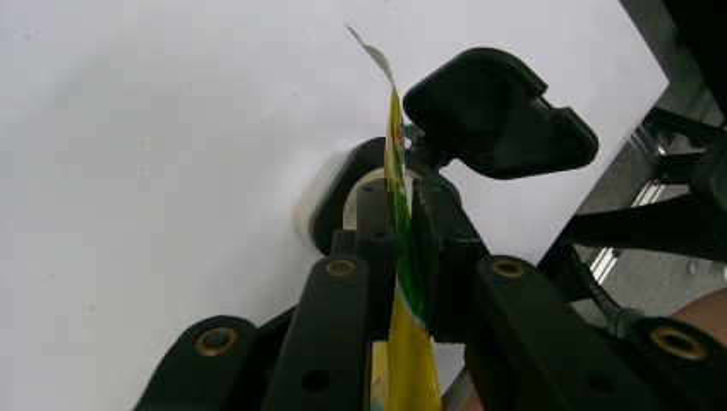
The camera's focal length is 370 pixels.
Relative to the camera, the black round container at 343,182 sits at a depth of 20 cm.
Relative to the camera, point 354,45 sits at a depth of 28 cm.
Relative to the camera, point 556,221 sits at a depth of 35 cm.
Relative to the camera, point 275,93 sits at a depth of 26 cm.
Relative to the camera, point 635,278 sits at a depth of 135 cm.
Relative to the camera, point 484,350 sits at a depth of 7 cm.
